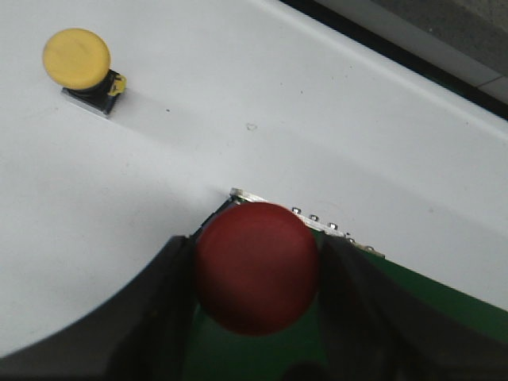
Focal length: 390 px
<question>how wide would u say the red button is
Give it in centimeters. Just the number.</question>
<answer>3.6</answer>
